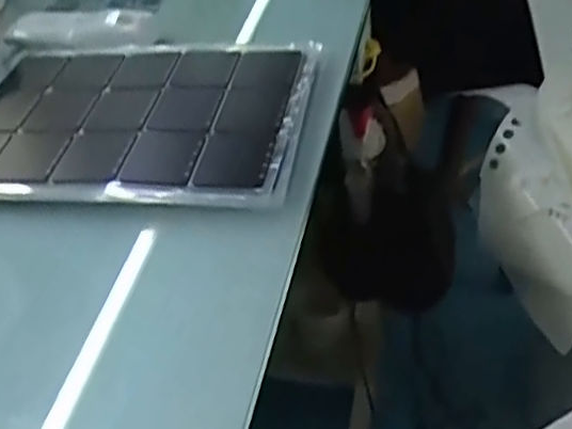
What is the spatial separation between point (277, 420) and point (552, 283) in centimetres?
55.8

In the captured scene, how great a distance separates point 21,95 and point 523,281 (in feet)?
1.735

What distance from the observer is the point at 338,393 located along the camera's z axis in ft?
3.756

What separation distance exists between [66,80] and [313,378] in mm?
711

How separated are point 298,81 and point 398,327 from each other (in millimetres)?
416

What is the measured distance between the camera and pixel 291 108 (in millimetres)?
526

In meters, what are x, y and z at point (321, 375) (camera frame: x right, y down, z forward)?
(0.057, 0.259, 1.131)

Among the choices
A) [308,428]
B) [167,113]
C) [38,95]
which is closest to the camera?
[167,113]

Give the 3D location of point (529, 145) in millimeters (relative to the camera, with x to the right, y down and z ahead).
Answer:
(252, -71, 732)

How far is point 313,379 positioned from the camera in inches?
45.28

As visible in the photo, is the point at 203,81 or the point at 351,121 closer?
the point at 203,81

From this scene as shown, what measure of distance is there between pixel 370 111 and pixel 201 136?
35.1 cm

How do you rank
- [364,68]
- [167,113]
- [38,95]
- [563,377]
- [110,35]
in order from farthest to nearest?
[563,377] → [364,68] → [110,35] → [38,95] → [167,113]

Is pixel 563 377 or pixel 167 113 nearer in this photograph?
pixel 167 113

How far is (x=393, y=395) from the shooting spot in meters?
0.923

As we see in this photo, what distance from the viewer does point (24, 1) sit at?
2.784 feet

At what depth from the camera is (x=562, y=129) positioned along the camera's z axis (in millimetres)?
818

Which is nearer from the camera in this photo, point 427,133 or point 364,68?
point 364,68

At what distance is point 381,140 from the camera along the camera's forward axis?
2.747ft

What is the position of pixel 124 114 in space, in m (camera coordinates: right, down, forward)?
(-0.126, -0.078, 0.542)

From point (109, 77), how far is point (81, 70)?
0.032 meters

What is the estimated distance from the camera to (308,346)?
1.096 metres

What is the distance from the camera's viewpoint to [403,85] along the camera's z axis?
89.1cm
